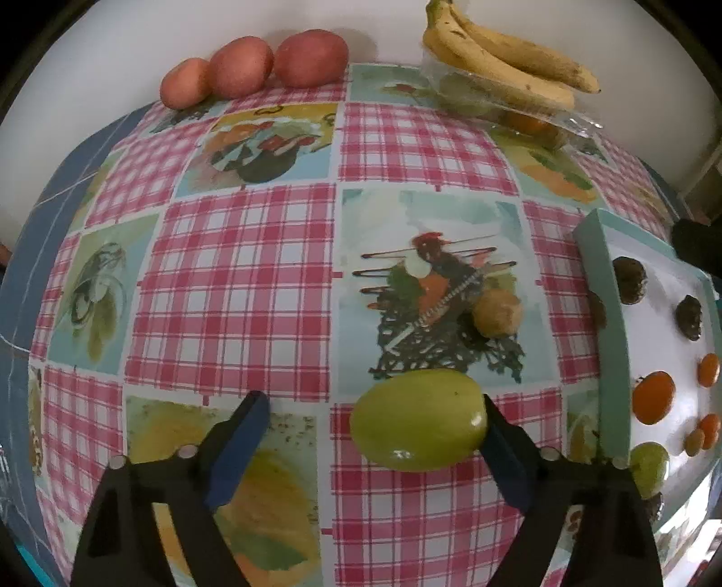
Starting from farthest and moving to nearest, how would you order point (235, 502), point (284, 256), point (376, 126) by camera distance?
1. point (376, 126)
2. point (284, 256)
3. point (235, 502)

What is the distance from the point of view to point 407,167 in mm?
160

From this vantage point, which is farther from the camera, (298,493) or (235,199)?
(235,199)

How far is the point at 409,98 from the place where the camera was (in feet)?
0.672

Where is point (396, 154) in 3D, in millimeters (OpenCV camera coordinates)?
(21, -110, 164)

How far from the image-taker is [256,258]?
0.138 m

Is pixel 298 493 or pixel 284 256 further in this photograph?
pixel 284 256

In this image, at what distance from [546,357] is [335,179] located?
16.0cm

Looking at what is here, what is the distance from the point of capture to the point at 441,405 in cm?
8.6

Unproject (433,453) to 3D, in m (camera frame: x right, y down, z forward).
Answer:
(0.023, 0.046, 0.084)

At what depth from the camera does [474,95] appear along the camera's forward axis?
160mm

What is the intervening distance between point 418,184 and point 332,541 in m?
0.199

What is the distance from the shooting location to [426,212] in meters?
0.150

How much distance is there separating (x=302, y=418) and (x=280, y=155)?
0.166 m

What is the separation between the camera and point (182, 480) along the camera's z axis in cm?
5.3

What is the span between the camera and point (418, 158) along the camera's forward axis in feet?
0.536

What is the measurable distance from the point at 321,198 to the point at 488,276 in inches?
4.12

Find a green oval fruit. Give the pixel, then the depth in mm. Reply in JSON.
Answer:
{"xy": [418, 420], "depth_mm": 86}
